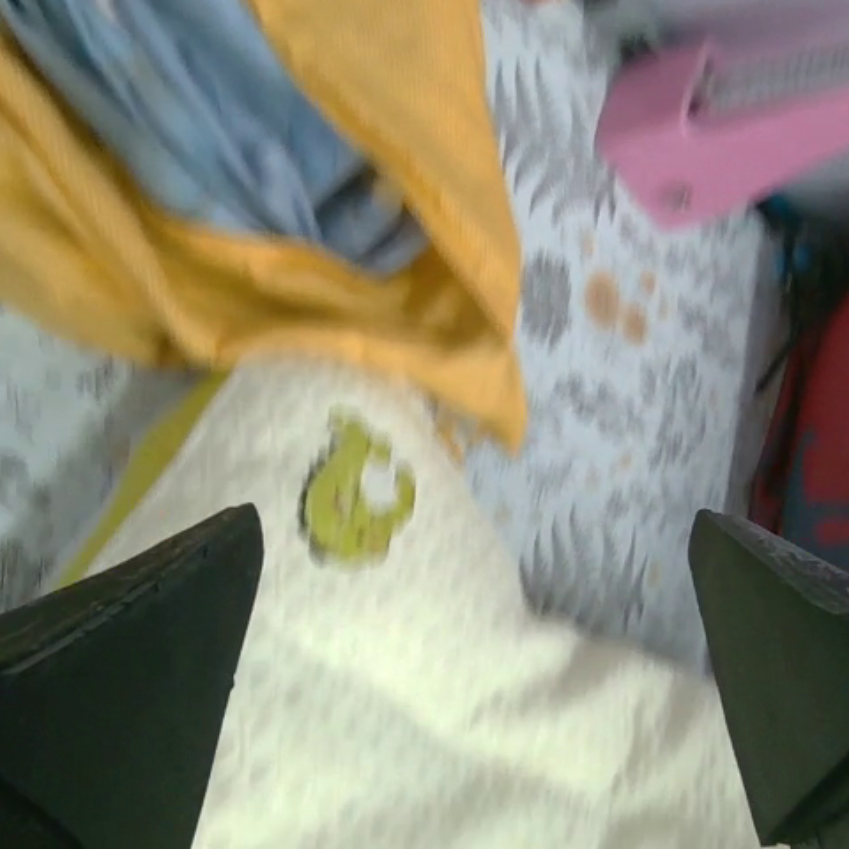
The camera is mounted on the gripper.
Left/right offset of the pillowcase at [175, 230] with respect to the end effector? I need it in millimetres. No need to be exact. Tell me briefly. 123 millimetres left or so.
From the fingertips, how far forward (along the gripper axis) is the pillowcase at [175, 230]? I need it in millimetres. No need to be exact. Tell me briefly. About 174 millimetres.
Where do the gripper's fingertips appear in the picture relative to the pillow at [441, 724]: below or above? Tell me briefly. In the picture, the gripper's fingertips are above the pillow at [441, 724].
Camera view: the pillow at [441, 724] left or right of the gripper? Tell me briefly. Left, as far as I can tell.
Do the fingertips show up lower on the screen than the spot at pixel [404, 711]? No.
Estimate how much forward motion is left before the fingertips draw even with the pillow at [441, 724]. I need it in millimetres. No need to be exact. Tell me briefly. Around 33 millimetres forward.
